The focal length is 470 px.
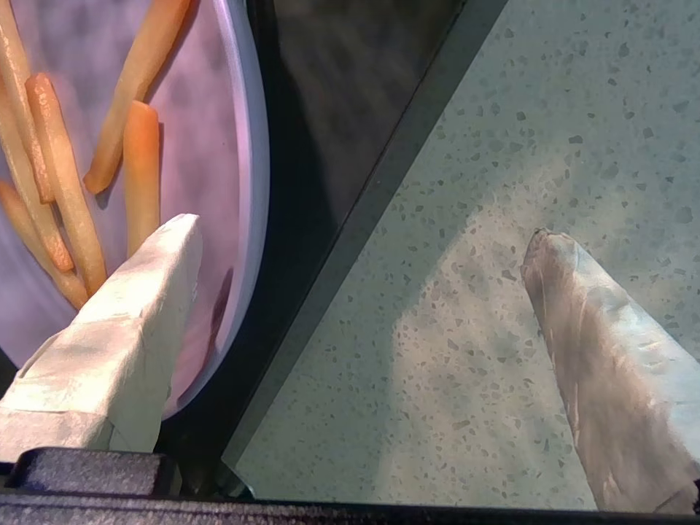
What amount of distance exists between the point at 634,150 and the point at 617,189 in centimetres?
1.3

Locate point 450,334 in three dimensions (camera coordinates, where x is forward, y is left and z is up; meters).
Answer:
(0.200, -0.042, -0.030)

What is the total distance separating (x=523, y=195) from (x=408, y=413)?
112 millimetres

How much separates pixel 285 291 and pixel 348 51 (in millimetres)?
78

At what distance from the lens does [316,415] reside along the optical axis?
24.9 cm

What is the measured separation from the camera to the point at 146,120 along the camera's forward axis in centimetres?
14.8

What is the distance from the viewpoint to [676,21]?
0.139m

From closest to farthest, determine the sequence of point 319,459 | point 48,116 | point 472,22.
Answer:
1. point 472,22
2. point 48,116
3. point 319,459

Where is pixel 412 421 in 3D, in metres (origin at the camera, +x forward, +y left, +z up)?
(0.221, -0.029, -0.074)

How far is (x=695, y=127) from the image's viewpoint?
0.144m

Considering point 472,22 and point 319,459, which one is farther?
point 319,459

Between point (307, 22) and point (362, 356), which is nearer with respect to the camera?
point (307, 22)

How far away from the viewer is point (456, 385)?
8.08 inches

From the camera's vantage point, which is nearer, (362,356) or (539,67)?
(539,67)

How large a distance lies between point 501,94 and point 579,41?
2.7cm

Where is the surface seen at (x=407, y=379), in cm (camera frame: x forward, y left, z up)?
(21.6, -2.6, -5.3)

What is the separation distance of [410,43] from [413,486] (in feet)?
0.658

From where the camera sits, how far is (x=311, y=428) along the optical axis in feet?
0.830

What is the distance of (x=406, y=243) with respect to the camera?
0.646 feet

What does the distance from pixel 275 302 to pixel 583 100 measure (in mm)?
121

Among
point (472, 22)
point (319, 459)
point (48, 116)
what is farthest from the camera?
point (319, 459)

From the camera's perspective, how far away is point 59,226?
17.9 centimetres

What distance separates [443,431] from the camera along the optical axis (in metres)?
0.215
